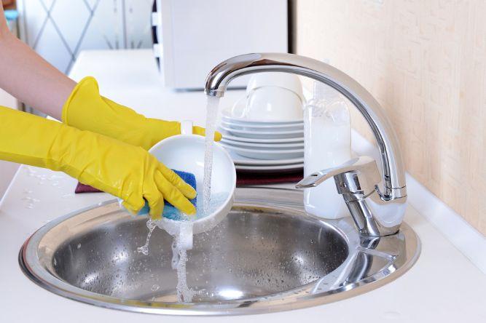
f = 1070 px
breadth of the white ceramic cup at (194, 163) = 0.15 m
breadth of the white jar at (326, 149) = 0.07 m
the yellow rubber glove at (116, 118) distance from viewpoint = 1.84 m
